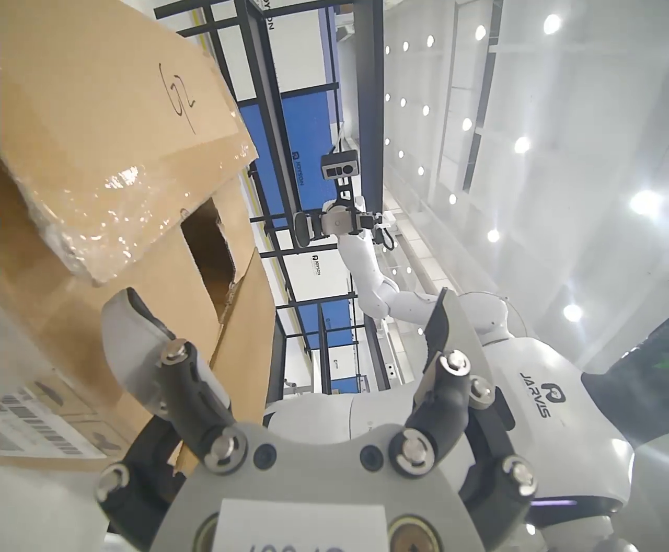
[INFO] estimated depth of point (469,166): 4.50 metres
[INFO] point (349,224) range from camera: 0.45 metres
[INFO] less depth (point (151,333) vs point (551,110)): point (151,333)
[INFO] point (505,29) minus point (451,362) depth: 3.11 metres
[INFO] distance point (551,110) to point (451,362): 4.97 metres
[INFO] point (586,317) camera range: 3.54 metres
